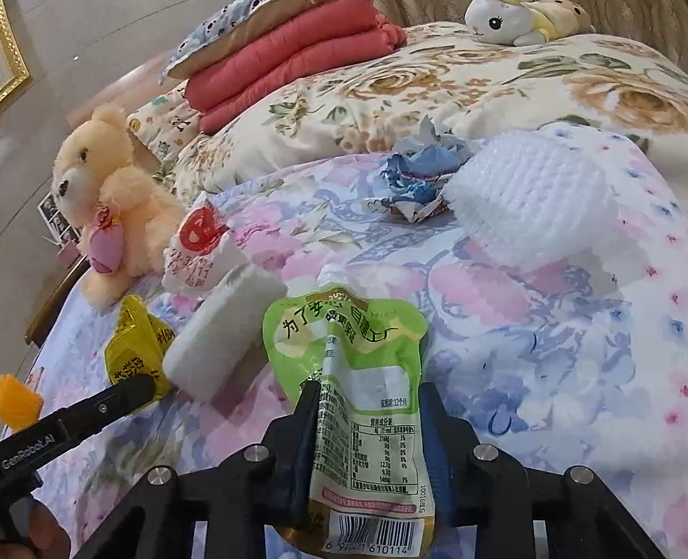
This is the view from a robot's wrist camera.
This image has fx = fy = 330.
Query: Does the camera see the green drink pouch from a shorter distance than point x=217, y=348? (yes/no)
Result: yes
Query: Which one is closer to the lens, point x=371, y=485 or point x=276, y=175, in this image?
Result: point x=371, y=485
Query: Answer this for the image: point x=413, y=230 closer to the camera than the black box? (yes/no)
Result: I'd need a view that shows the black box, and this one doesn't.
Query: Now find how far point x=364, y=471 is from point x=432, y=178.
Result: approximately 16.5 cm
